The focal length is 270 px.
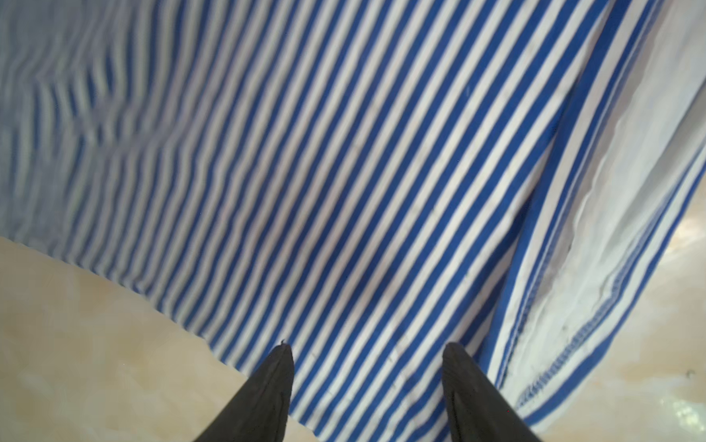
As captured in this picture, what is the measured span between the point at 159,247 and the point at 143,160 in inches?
1.79

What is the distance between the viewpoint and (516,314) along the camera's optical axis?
124 mm

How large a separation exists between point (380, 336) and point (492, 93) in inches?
4.72

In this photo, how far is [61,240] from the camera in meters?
0.169

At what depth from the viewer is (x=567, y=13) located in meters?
0.099

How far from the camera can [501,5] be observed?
10.3cm

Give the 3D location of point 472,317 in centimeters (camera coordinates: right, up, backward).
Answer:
(5.8, -4.3, -12.9)

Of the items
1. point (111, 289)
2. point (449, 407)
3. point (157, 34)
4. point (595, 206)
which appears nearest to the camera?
point (449, 407)

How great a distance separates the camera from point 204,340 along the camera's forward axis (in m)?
0.163

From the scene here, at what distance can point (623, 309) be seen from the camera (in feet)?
0.379

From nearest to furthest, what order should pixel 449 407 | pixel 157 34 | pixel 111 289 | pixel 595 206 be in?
pixel 449 407, pixel 595 206, pixel 157 34, pixel 111 289

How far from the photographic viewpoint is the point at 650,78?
9.8 cm

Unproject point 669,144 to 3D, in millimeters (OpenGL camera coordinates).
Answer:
(126, 28, -101)

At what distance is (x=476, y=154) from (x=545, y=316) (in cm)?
7.8

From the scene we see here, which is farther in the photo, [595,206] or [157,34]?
[157,34]

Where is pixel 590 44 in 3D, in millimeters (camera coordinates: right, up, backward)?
(94, 65, -100)

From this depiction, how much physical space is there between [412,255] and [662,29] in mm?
126

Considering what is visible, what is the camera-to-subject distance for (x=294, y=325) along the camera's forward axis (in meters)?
0.149

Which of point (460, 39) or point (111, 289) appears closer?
point (460, 39)

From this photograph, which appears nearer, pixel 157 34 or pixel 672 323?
pixel 672 323

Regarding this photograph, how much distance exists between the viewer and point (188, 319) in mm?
162

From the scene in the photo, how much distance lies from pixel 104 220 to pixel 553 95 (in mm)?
238

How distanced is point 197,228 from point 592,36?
0.199 m
